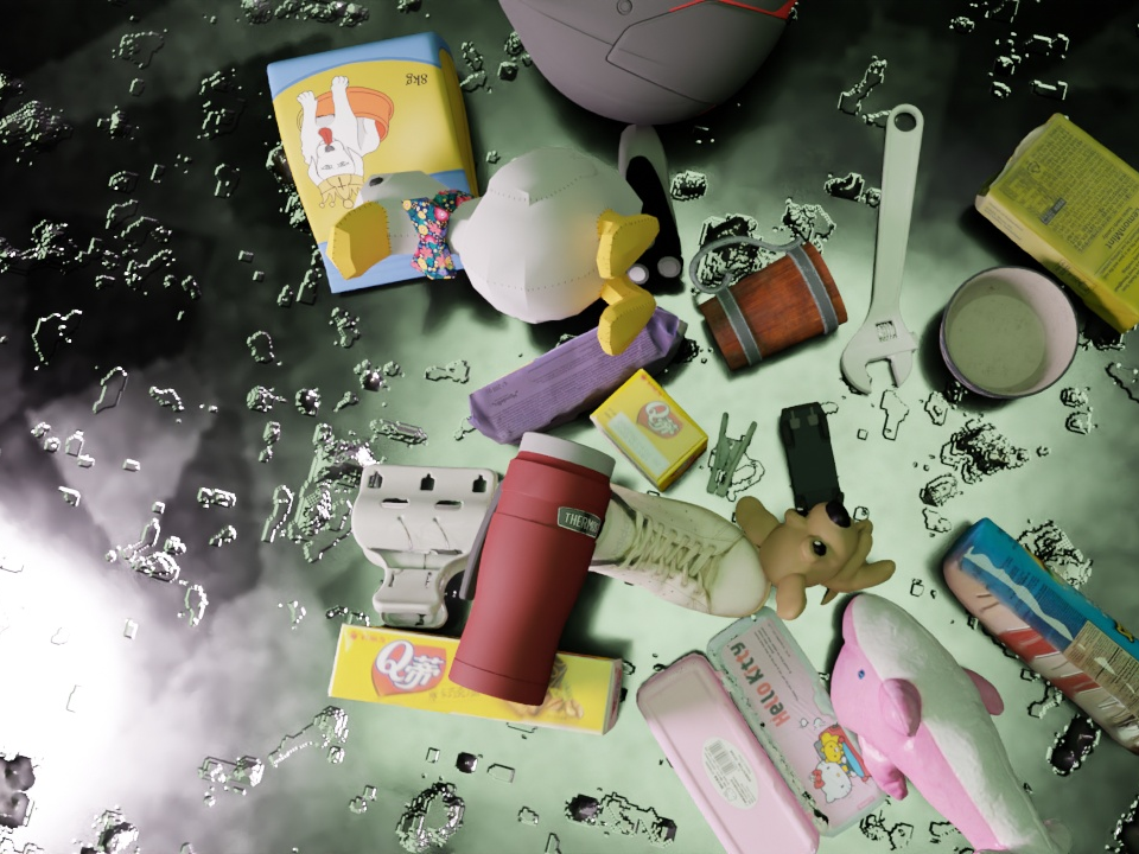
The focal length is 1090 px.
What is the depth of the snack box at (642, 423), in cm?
94.5
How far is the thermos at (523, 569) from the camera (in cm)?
85.6
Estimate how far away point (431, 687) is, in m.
0.90
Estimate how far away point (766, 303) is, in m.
0.92
